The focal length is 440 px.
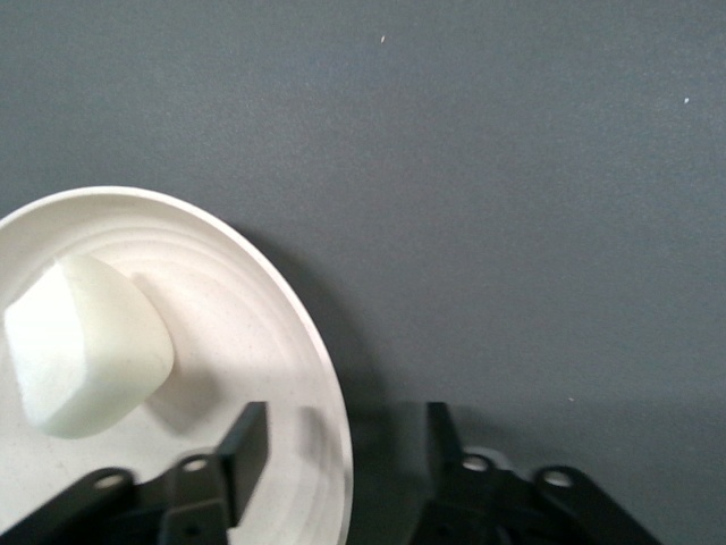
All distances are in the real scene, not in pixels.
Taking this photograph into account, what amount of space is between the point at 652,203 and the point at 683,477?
9.6cm

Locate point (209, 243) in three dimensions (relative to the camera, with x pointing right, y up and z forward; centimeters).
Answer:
(-6.2, 1.2, 17.3)

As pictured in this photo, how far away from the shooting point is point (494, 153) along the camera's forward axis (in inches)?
6.40

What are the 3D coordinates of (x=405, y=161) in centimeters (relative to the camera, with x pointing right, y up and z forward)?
(1.5, 4.3, 16.9)

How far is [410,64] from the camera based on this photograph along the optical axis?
0.168 meters

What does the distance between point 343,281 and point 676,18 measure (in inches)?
5.88

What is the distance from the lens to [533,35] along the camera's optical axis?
6.28 inches

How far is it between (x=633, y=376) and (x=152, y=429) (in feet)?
0.624

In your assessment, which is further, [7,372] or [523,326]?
[7,372]

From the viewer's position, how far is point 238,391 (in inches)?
6.95

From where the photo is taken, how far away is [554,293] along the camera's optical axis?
0.159m

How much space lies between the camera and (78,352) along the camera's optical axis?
0.139 metres

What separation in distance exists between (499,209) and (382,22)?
0.086 meters

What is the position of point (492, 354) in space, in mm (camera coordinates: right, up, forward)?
(47, -30, 163)

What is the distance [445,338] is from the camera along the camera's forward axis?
16.7cm

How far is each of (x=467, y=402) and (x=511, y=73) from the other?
0.124 m

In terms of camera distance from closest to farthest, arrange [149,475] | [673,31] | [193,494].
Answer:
1. [193,494]
2. [673,31]
3. [149,475]

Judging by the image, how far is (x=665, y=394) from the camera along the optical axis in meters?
0.152

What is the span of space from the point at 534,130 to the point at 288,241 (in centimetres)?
10.3

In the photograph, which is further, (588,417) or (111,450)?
(111,450)

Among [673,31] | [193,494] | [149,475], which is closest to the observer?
[193,494]

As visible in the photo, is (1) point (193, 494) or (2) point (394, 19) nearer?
(1) point (193, 494)

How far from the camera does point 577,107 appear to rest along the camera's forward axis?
157 mm
